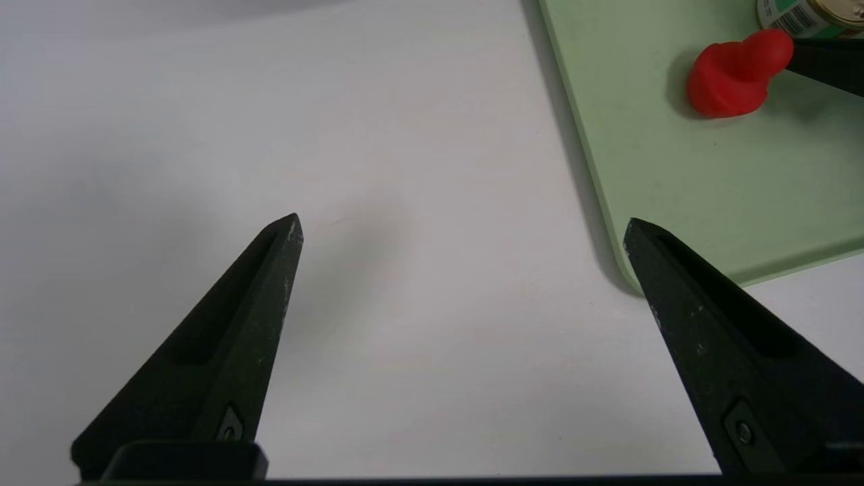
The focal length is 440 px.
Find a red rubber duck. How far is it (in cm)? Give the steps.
Location: (736, 66)
Opposite edges: (732, 42), (752, 111)
Apparent span = sqrt((752 - 732)^2 + (111 - 42)^2) = 72 px
True span: about 4.1 cm
Distance = focal length * true span / apparent span = 440 * 4.1 / 72 = 25.1 cm
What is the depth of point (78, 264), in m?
0.230
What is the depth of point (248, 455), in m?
0.057
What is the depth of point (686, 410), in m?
0.245
